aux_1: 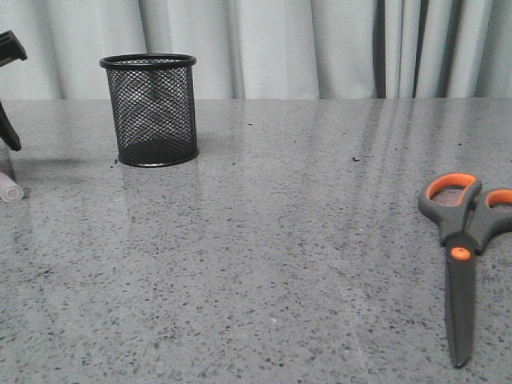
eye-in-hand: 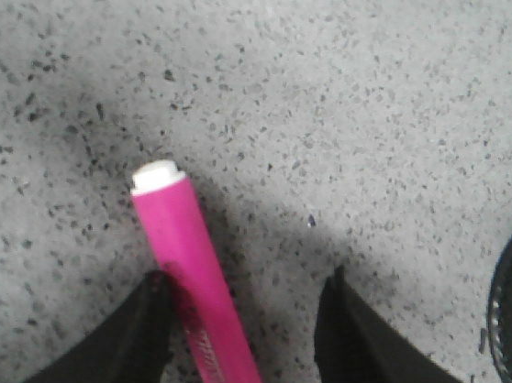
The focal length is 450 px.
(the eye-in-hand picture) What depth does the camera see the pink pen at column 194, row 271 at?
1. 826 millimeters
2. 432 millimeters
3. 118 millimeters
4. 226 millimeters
3
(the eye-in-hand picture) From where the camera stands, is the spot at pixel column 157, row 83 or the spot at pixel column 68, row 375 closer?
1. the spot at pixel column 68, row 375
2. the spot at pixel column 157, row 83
1
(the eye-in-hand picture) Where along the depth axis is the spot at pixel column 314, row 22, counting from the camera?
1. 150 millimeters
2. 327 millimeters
1
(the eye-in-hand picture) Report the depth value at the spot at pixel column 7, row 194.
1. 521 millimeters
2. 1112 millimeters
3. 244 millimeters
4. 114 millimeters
4
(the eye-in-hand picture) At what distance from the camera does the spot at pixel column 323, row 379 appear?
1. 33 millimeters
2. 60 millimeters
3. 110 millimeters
3
